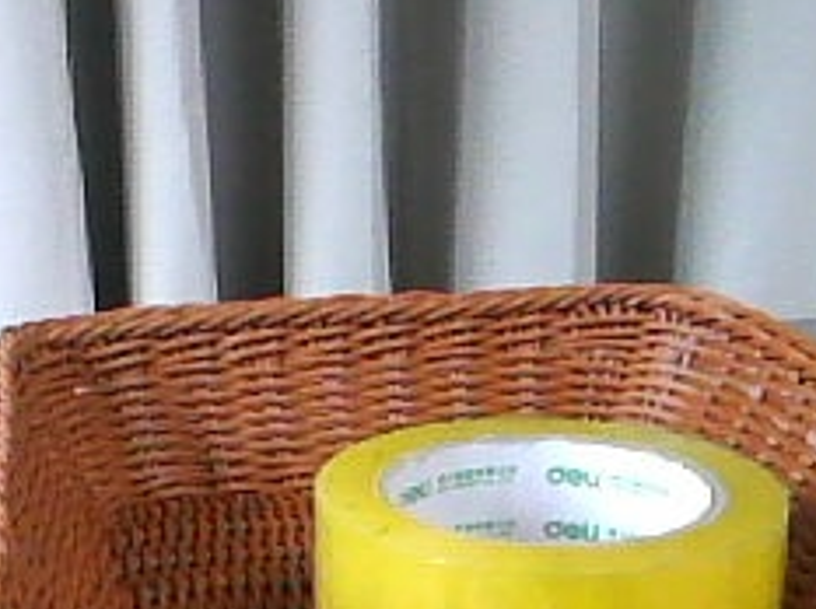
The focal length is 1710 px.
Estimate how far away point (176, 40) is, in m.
0.712
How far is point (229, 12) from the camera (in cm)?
72.3
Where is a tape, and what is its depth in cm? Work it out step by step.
Pixel: (541, 589)
Edge pixels: (316, 596), (779, 596)
Size in the image = 779 - 316 = 463 px
True size: about 10.4 cm
Depth = focal length * true size / size in the image = 1710 * 10.4 / 463 = 38.4 cm
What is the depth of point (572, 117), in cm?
73.4
